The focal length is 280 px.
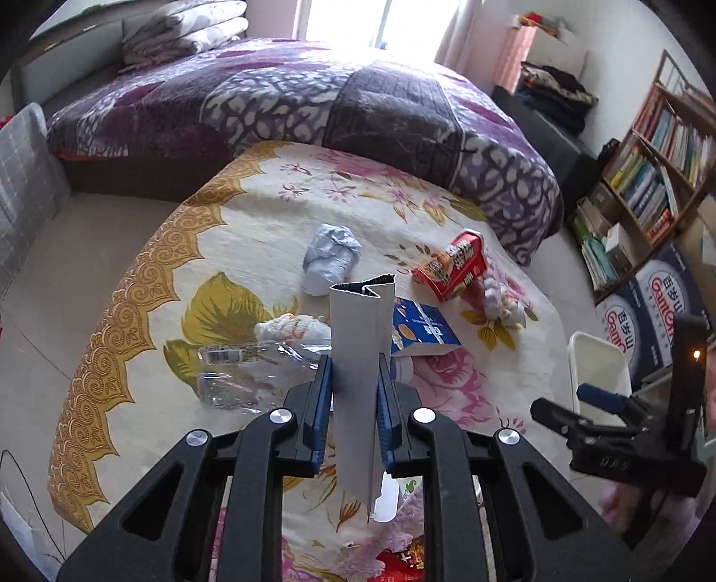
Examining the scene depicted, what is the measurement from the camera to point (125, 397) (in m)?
0.19

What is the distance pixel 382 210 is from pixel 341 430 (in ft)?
1.04

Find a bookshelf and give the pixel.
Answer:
(658, 178)

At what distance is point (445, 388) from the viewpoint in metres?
0.26

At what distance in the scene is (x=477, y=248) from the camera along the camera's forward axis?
0.954ft

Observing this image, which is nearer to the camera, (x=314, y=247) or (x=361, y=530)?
(x=361, y=530)

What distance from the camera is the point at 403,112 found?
0.44m

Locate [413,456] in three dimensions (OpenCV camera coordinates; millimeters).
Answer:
(17, 44, 66)

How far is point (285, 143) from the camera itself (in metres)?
0.46

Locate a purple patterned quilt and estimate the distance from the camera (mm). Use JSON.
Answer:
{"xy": [339, 107], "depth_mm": 429}

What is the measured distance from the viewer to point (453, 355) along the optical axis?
0.28m

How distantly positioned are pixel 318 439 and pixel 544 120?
1720mm

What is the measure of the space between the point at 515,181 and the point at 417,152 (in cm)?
21.5

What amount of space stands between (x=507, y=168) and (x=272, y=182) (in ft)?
1.48

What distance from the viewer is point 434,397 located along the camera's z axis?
25.4 cm

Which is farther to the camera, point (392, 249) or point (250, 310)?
point (392, 249)

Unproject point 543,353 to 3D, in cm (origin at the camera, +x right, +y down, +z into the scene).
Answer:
(26.1, 7.8, 30.5)

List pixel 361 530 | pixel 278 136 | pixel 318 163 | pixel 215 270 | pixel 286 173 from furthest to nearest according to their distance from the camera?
pixel 278 136, pixel 318 163, pixel 286 173, pixel 215 270, pixel 361 530

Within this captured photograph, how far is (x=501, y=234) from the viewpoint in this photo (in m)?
0.54
